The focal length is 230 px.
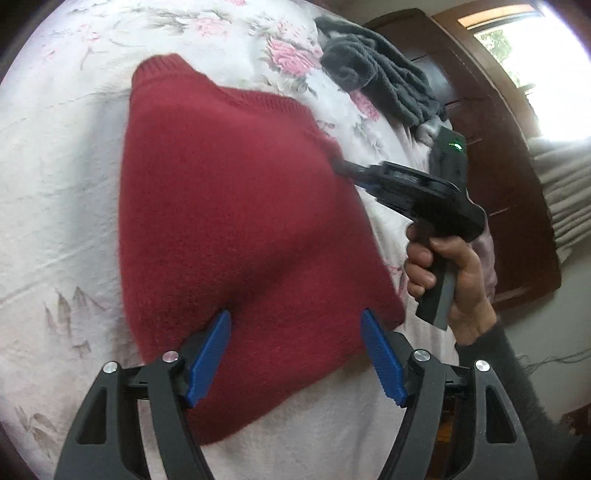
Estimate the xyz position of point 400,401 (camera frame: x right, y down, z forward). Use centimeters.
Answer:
(3.7, 5.2, 6.0)

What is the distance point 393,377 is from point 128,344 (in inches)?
5.56

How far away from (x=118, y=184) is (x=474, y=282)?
0.324 meters

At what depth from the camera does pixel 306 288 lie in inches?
6.58

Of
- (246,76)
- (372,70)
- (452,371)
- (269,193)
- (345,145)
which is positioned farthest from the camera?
(372,70)

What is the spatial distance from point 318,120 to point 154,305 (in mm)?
309

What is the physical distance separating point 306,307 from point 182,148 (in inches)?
5.57

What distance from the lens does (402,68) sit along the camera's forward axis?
19.31 inches

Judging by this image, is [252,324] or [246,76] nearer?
[252,324]

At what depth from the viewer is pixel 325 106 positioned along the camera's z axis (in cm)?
31.9

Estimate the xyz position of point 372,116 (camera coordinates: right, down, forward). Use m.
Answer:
(0.184, -0.318, 0.449)

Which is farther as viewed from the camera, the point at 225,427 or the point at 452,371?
the point at 225,427

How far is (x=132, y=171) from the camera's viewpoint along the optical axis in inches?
4.43

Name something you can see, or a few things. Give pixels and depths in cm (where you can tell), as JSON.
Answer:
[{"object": "red sweater", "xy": [228, 221], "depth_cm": 13.5}, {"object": "bed", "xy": [54, 185]}]

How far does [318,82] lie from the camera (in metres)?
0.342

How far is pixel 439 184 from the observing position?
0.158m

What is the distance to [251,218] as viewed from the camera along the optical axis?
144mm

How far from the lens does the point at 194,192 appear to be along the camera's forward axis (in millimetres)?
127
